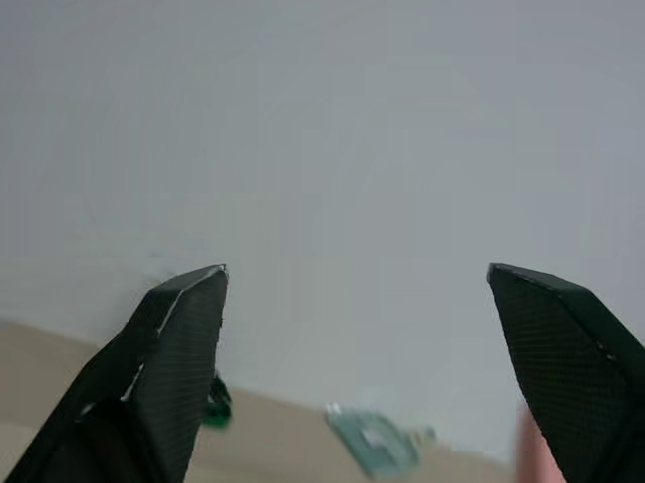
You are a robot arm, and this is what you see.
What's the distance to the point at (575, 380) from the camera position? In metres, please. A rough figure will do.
It's about 0.07 m away.
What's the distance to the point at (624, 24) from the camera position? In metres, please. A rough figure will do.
It's about 0.77 m away.
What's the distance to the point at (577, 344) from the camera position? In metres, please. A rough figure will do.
It's about 0.07 m away.
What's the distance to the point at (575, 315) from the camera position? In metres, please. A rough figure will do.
It's about 0.07 m away.
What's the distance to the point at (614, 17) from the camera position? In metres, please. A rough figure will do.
It's about 0.76 m away.
